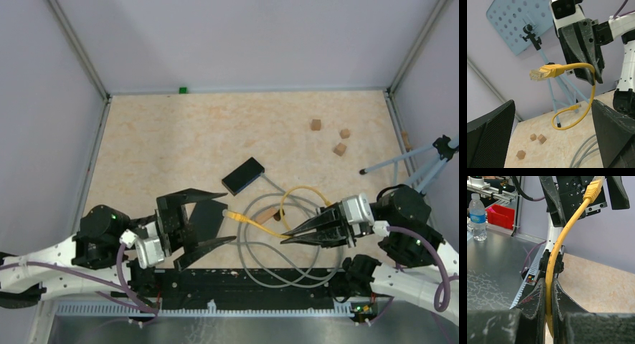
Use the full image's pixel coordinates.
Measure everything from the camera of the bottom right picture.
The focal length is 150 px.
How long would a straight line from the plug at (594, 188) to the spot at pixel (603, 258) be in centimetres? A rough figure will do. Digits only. 78
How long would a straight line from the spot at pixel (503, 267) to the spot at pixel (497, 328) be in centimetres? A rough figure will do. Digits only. 66
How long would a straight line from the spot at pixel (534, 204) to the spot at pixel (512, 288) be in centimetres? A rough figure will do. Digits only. 45
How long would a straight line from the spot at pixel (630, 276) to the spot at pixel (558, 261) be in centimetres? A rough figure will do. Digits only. 49
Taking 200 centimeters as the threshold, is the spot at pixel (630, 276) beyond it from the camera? nope
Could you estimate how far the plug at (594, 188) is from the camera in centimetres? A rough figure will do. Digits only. 15
